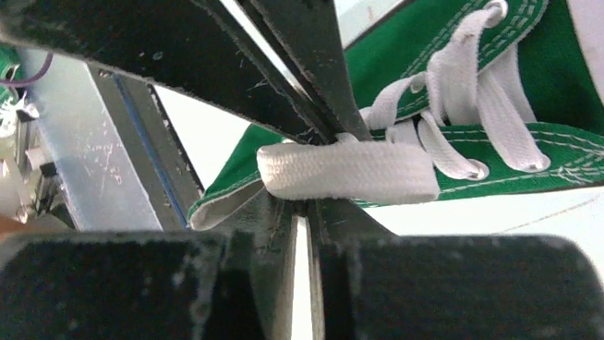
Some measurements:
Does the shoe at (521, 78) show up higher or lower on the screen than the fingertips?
Higher.

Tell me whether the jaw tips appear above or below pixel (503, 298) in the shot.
Above.

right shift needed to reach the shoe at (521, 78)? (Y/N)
Y.

